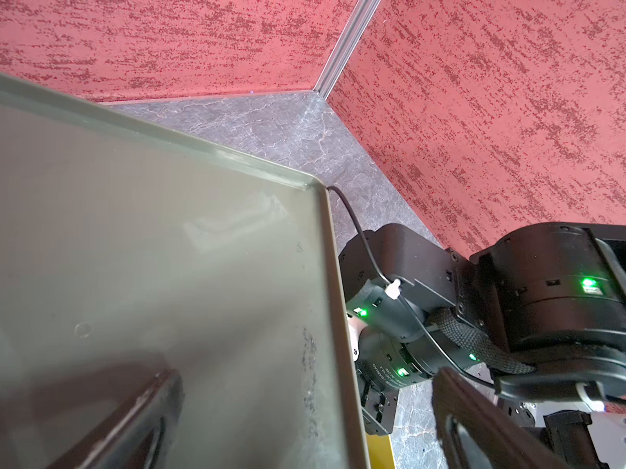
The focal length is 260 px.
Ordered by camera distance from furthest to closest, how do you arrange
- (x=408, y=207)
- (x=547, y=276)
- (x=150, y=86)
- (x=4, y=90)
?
1. (x=408, y=207)
2. (x=150, y=86)
3. (x=547, y=276)
4. (x=4, y=90)

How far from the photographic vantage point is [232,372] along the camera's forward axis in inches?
4.28

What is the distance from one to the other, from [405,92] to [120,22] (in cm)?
55.8

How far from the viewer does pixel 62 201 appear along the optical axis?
0.107 meters

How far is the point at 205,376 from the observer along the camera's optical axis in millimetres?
104

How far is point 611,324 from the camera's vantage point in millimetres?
128

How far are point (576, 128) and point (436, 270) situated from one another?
52.7cm

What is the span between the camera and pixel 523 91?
50.1 centimetres

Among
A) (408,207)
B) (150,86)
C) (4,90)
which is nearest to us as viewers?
(4,90)

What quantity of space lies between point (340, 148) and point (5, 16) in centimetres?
53.2

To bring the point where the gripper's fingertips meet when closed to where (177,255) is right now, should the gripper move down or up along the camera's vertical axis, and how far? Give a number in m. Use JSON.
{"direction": "up", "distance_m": 0.041}

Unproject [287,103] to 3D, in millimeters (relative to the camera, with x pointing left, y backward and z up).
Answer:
(60, -605, 283)

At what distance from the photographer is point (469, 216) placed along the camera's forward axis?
2.092 ft

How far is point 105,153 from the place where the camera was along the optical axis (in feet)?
0.410

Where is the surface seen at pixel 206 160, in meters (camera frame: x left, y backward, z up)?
(0.062, -0.150, 0.040)

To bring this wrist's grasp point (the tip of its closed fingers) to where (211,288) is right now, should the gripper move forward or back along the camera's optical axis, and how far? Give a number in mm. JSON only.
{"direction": "forward", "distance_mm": 24}

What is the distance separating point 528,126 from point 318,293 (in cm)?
59.3

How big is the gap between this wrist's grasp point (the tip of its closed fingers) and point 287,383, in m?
0.027

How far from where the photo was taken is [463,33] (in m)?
0.525

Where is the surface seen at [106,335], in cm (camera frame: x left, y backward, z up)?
(7.6, -9.5, -3.5)

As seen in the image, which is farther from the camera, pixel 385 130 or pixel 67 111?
pixel 385 130

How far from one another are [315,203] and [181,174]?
0.081 m

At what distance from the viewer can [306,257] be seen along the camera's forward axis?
0.500 feet

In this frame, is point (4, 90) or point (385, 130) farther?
point (385, 130)

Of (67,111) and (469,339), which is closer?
(67,111)

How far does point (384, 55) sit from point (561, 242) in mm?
620

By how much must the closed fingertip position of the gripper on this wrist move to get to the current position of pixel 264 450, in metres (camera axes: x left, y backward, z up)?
(0.016, -0.006, -0.029)
